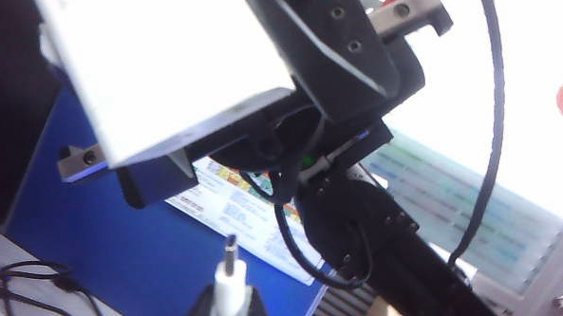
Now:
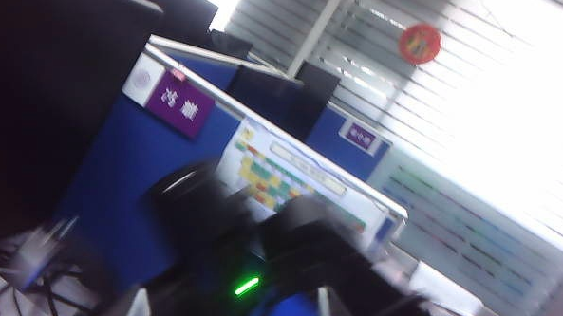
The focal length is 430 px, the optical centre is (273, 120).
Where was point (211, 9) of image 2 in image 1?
out of view
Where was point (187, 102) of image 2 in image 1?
hidden
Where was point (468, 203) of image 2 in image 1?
[457, 173]
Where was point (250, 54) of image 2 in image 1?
hidden
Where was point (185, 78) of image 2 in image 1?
hidden
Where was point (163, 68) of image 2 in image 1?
hidden
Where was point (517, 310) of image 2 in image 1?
[511, 275]
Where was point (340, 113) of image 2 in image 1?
hidden
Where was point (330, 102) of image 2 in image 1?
hidden
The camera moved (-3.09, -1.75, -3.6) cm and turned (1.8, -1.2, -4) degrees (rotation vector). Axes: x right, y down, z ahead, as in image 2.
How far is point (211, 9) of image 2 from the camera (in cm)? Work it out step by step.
Same point in image 1: out of view, so can't triangulate
Estimated depth ≈ 146.4 cm
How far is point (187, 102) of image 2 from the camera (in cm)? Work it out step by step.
Same point in image 1: hidden, so can't triangulate
Estimated depth ≈ 80.8 cm
